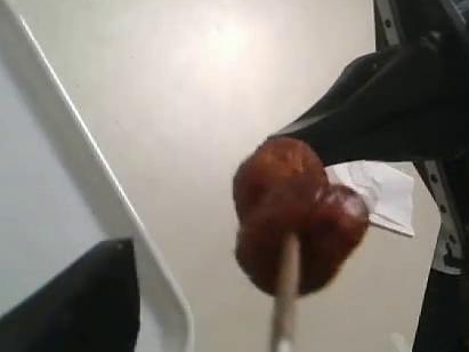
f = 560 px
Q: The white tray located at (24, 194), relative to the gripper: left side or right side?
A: Left, I think.
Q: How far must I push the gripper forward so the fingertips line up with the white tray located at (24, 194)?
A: Estimated 16.2 centimetres.
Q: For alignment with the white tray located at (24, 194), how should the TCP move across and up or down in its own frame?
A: It's 14.0 centimetres to the left and 6.6 centimetres down in the gripper's frame.
